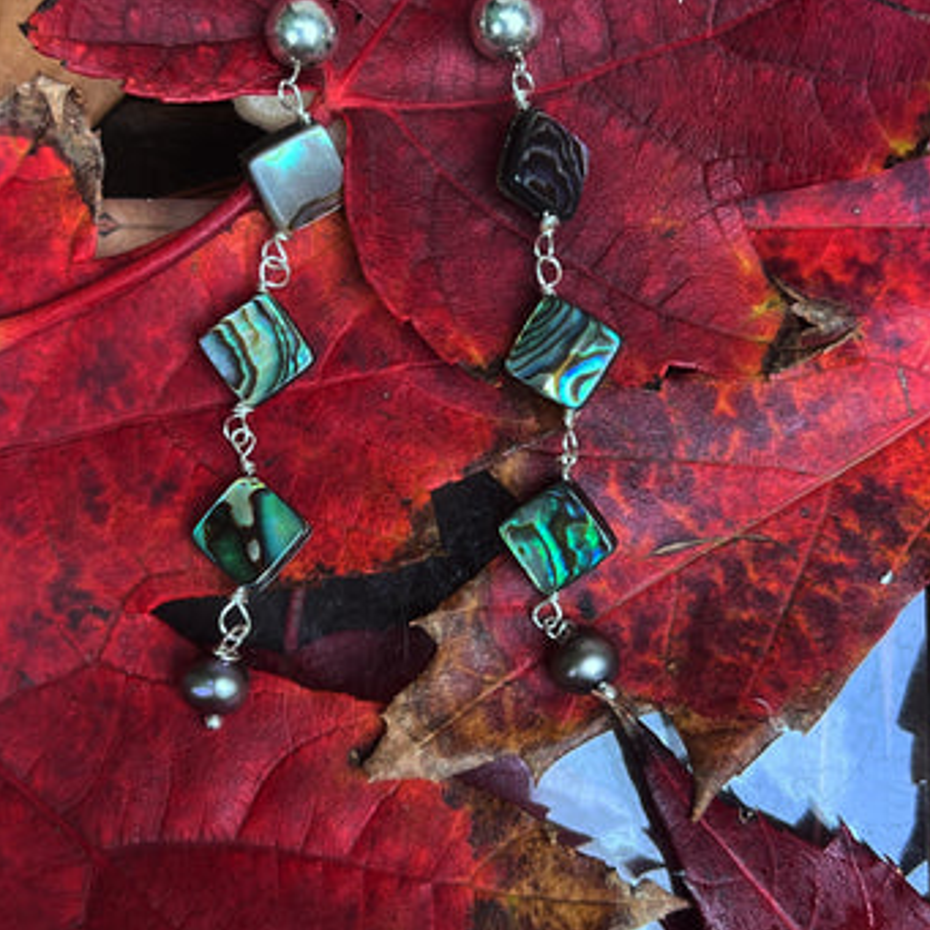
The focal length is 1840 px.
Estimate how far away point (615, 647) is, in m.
0.182
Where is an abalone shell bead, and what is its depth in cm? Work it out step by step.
Position in the image: (557, 538)
Opposite edges: (505, 544), (609, 530)
Size in the image = √((609 - 505)² + (544 - 530)²) = 105 px
Actual size ≈ 1.0 cm
Depth = focal length · actual size / size in the image = 1840 · 1.0 / 105 = 17.5 cm
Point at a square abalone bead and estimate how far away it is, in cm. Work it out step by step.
Position in the image: (249, 533)
Opposite edges: (192, 538), (306, 527)
Size in the image = √((306 - 192)² + (538 - 527)²) = 115 px
Actual size ≈ 1.1 cm
Depth = focal length · actual size / size in the image = 1840 · 1.1 / 115 = 17.6 cm
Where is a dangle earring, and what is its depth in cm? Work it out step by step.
Position in the image: (265, 355)
Opposite edges: (216, 726), (309, 1)
Size in the image = √((309 - 216)² + (726 - 1)²) = 731 px
Actual size ≈ 6.8 cm
Depth = focal length · actual size / size in the image = 1840 · 6.8 / 731 = 17.1 cm
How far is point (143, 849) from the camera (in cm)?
17.1
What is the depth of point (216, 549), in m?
0.174
